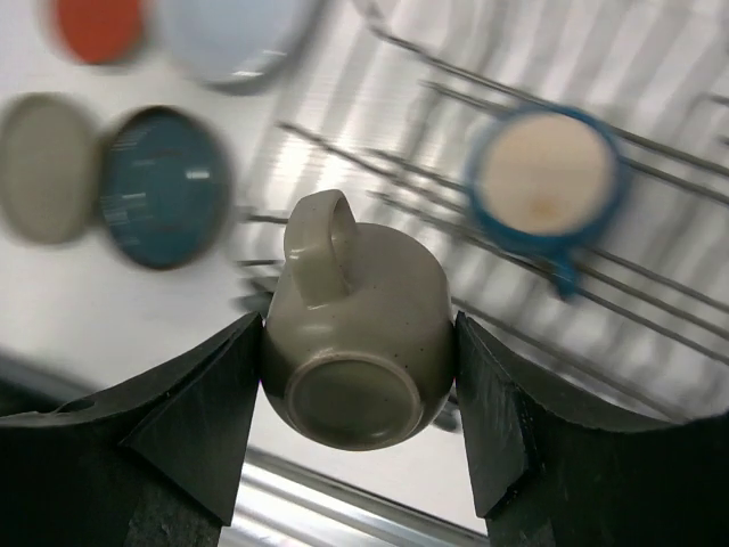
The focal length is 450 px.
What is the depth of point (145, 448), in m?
0.072
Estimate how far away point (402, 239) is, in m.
0.147
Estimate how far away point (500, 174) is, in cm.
23.3
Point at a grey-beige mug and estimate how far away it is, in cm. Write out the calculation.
Position in the image: (382, 280)
Edge pixels: (337, 448), (386, 227)
Apparent size = √((386 - 337)² + (448 - 227)²) = 226 px
True size ≈ 7.0 cm
Depth = focal length × true size / apparent size = 450 × 7.0 / 226 = 13.9 cm
